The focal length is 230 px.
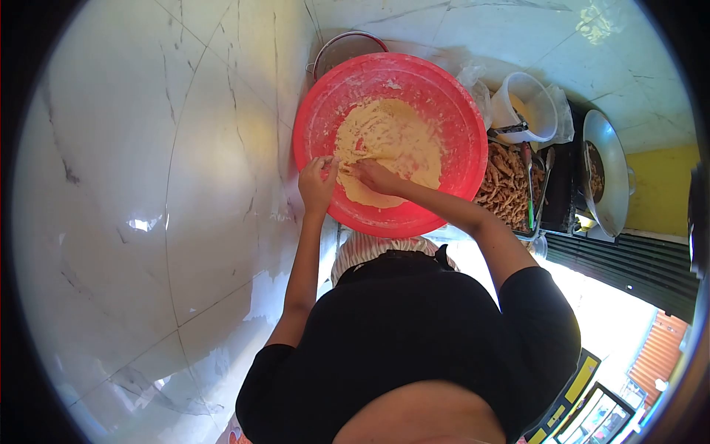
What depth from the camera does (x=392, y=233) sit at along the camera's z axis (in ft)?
1.56

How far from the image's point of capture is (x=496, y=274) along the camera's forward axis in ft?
0.91

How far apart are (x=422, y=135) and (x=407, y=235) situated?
32.5 centimetres

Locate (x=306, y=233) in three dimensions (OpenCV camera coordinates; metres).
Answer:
(-0.106, 0.028, 0.441)

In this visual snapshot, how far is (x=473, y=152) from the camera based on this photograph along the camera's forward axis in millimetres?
488

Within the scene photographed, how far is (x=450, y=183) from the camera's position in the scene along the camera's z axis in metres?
0.55

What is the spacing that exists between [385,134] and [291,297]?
0.48 metres

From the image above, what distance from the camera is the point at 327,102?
517 millimetres

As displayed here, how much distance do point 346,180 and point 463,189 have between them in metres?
0.31

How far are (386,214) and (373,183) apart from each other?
8.7 centimetres

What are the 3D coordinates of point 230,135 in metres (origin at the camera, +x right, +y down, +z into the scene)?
(-0.167, -0.108, 0.247)

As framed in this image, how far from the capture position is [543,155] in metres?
0.58

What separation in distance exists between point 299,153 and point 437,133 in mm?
396

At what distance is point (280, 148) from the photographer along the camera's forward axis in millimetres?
429

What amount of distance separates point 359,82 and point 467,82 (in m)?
0.29

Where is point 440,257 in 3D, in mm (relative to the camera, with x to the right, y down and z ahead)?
(149, 72, 397)

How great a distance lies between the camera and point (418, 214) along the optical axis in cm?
54.1

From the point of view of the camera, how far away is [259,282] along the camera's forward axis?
1.273ft
